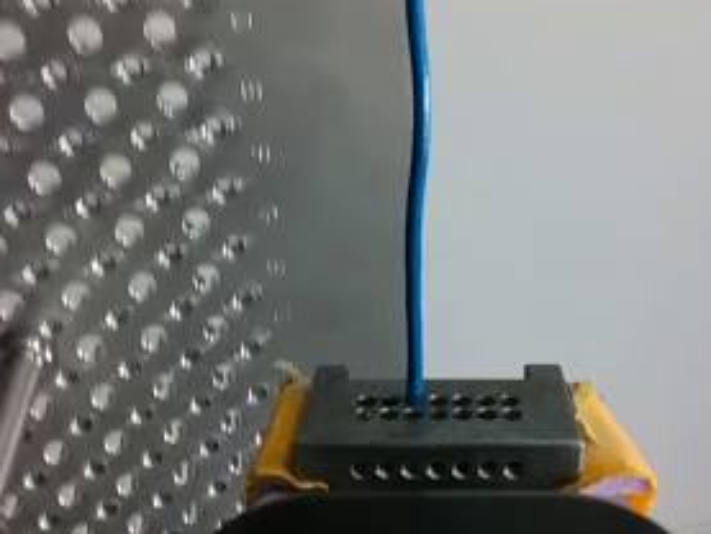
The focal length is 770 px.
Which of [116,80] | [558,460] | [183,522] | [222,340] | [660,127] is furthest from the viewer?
[660,127]

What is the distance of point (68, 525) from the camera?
0.29 meters

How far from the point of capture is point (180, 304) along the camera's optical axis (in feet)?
0.87

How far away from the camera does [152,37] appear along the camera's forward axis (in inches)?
9.03

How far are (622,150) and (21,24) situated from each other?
85.4cm

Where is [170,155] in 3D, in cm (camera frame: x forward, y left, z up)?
(24.4, 5.6, 3.4)

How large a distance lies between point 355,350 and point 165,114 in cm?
10.6

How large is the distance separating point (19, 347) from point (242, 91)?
109 millimetres

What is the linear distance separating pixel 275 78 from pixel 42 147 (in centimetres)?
7.1

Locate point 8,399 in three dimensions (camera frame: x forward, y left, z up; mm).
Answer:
(235, 101, -39)

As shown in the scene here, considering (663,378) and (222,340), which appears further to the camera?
(663,378)

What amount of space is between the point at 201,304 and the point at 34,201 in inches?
2.33

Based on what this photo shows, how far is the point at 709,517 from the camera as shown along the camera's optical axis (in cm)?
136.7

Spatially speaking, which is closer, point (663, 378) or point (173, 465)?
point (173, 465)

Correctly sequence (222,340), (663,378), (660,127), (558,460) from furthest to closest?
1. (663,378)
2. (660,127)
3. (222,340)
4. (558,460)

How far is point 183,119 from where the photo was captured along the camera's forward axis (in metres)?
0.24

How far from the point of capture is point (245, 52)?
0.24m

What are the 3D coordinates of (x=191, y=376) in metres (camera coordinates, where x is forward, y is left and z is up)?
(0.278, 0.058, -0.039)

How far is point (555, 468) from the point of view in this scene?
0.10 m

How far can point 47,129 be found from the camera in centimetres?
23.5

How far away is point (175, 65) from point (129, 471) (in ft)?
0.48

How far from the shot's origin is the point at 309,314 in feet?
0.91

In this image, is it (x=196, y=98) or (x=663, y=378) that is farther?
(x=663, y=378)
